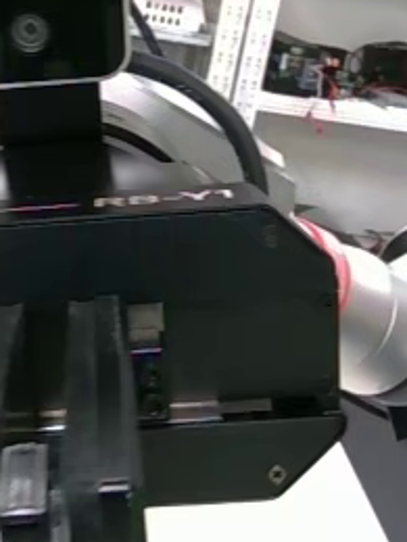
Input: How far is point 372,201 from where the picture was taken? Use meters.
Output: 3.106m.
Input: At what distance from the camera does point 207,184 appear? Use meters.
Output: 0.184m.
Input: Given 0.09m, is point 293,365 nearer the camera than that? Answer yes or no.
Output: No.
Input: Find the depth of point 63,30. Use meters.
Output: 0.176m.
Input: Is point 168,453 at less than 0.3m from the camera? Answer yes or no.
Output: Yes.
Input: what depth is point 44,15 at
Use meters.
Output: 0.173m.
